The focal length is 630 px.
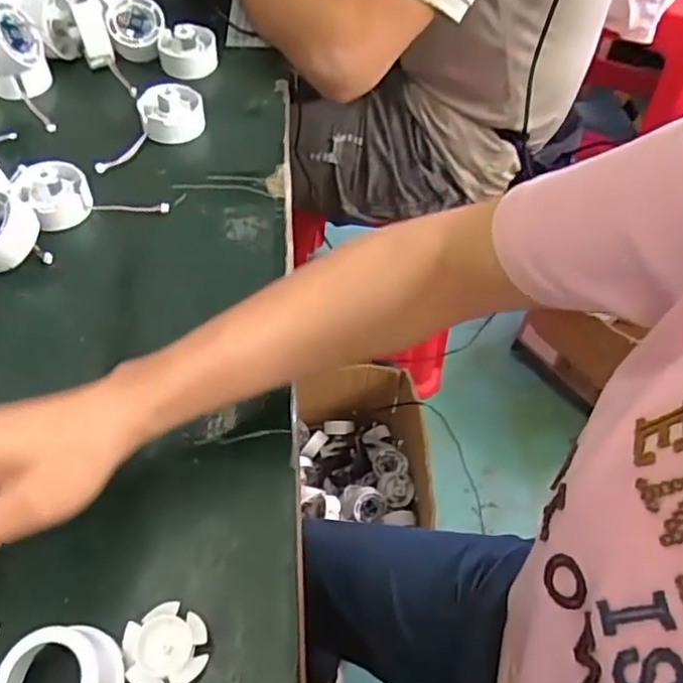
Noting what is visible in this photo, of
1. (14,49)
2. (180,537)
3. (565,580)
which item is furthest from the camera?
(14,49)

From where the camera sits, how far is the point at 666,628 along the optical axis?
0.209m

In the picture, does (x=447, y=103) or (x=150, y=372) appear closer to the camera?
(x=150, y=372)

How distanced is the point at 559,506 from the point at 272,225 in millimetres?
320

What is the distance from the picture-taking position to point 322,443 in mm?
1070

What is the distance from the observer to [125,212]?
502 mm

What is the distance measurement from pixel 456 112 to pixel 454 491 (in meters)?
0.642

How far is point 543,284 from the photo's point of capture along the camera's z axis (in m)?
0.317

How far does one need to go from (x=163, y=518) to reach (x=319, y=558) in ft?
0.774

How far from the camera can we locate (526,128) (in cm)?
82.9

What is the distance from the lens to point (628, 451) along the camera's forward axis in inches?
9.30

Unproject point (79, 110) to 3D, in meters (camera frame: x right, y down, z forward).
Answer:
(-0.250, -0.218, 0.613)

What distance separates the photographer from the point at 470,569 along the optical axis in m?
0.531

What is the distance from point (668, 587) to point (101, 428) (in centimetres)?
24.4

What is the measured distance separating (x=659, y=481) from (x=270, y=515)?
0.713 feet

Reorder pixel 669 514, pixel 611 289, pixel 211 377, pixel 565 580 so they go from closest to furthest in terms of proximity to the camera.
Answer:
pixel 669 514
pixel 565 580
pixel 611 289
pixel 211 377

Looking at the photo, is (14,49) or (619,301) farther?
(14,49)

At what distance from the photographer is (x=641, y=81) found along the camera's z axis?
1.799 meters

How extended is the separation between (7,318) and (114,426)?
19.8 centimetres

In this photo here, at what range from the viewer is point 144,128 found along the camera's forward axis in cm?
55.5

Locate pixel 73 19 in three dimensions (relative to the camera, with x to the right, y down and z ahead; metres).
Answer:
(-0.247, -0.294, 0.599)

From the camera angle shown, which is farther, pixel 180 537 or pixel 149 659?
pixel 180 537

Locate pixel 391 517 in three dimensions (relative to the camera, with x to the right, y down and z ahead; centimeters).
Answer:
(7.3, 25.9, 91.4)
